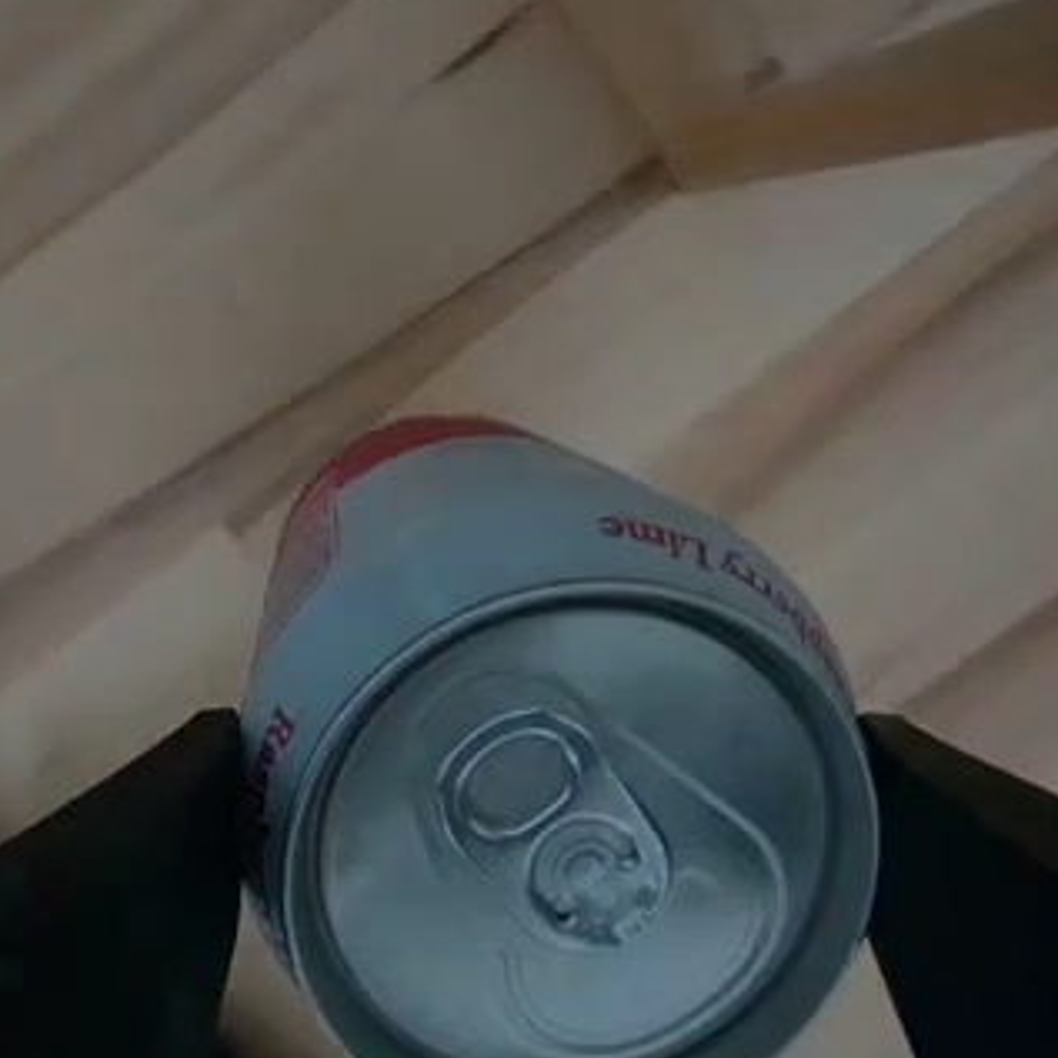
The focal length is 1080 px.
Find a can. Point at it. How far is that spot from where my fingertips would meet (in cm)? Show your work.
Where the fingertips would meet: at (558, 776), depth ≈ 11.0 cm
Can: at (559, 866), depth ≈ 9.4 cm
Forward = object depth - fingertip depth = 9.4 - 11.0 = -1.6 cm
Right of the fingertips ≈ -0.1 cm
Down from the fingertips ≈ 0.5 cm
Straight-line distance = √(forward² + right² + down²) = √((-1.6)² + (-0.1)² + 0.5²) = 1.7 cm
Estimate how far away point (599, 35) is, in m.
0.214
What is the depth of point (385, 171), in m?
0.219
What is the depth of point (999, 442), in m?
0.249
